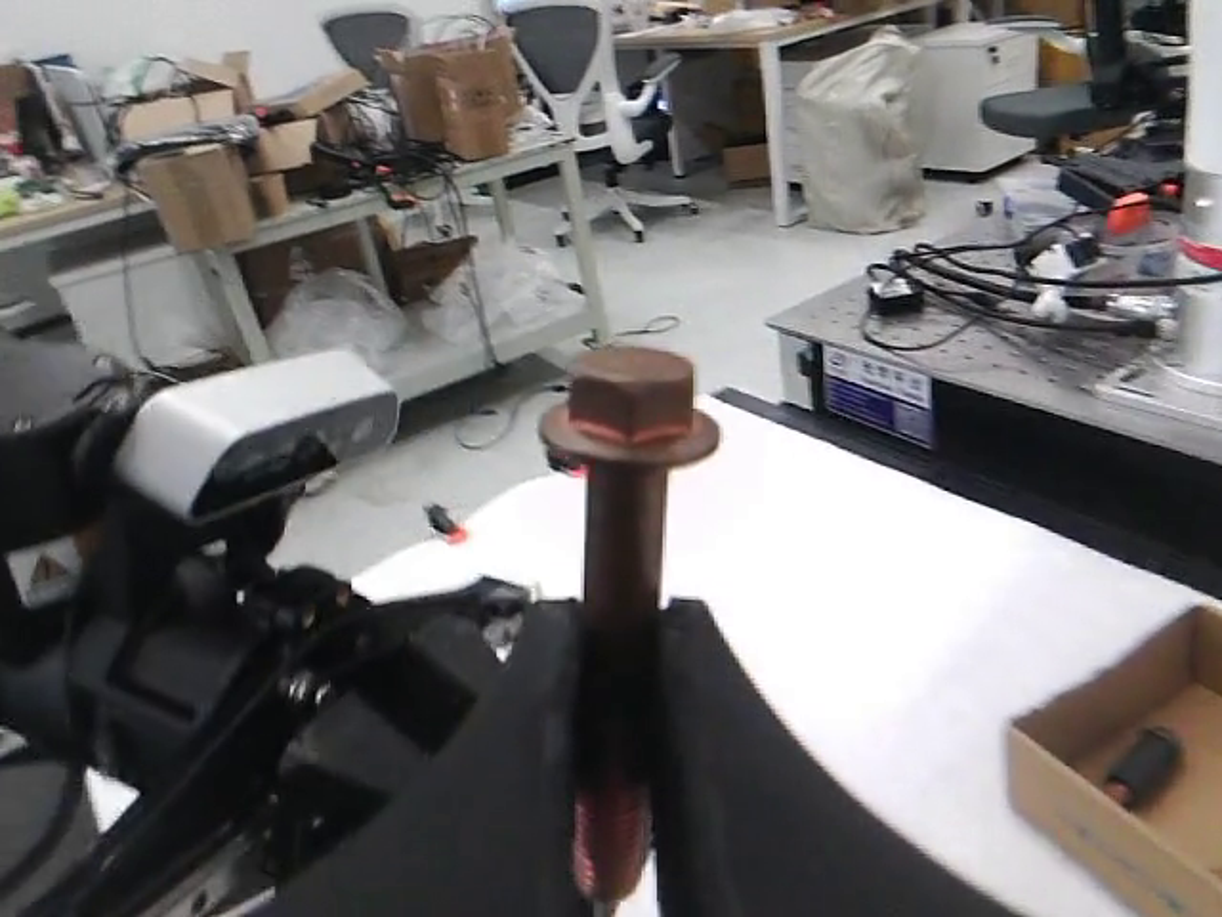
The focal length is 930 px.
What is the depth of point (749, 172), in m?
4.184
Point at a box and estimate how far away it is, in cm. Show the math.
Location: (197, 186)
Opposite edges: (187, 149), (210, 248)
Size in the image = √((210 − 187)² + (248 − 149)²) = 102 px
Real size ≈ 21.0 cm
Depth = focal length × real size ÷ size in the image = 930 × 21.0 ÷ 102 = 191.5 cm
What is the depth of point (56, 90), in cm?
286.4
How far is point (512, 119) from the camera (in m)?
2.497
